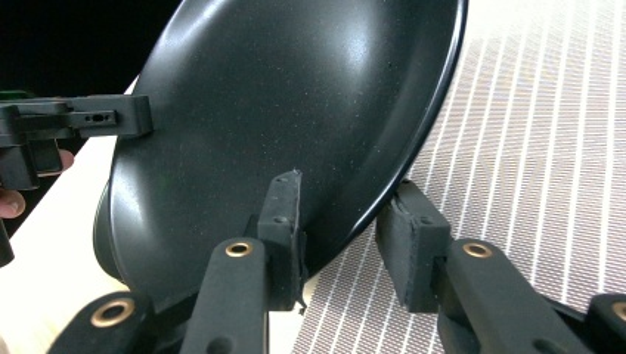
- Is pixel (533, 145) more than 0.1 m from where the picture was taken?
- Yes
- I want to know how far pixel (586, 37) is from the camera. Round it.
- Looks like 0.22 m.
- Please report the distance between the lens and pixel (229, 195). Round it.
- I'd estimate 0.16 m.
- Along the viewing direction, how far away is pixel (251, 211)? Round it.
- It's roughly 0.15 m from the lens.
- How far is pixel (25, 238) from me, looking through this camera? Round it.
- Its depth is about 0.44 m.
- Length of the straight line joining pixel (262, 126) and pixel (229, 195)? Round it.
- Looks like 0.04 m.
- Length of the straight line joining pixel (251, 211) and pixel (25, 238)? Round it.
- I get 0.48 m.
